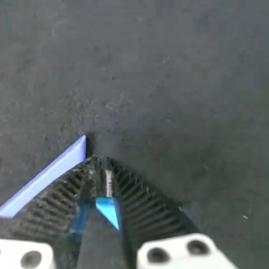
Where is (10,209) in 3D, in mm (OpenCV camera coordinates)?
(-71, 43, 143)

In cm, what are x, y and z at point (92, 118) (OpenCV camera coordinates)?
(-2.3, -0.8, 13.5)

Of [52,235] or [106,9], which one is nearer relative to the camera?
[52,235]

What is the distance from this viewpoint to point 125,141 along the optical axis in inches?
5.56

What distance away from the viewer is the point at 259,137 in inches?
5.86

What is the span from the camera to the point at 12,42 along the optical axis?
119 millimetres

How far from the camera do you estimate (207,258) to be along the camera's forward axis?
76 mm

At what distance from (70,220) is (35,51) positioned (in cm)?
8.3

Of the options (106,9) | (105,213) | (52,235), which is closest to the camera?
(52,235)

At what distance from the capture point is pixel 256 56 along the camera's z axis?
0.441 feet

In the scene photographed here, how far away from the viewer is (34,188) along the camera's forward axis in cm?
14.0

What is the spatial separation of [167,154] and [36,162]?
0.074 m

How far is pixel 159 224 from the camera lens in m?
0.089

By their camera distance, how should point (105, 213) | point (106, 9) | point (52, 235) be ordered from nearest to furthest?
1. point (52, 235)
2. point (106, 9)
3. point (105, 213)

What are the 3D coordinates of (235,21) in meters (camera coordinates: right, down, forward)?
(0.049, -0.055, 0.128)

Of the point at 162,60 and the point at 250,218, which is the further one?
the point at 250,218

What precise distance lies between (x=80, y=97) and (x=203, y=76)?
2.56 inches

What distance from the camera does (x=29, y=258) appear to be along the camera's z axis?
2.89 inches

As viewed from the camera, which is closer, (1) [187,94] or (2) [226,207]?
(1) [187,94]

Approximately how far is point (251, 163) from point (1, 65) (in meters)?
0.147

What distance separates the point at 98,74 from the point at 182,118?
0.051 m

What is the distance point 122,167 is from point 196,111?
52mm

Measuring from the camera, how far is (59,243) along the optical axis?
7.8 cm
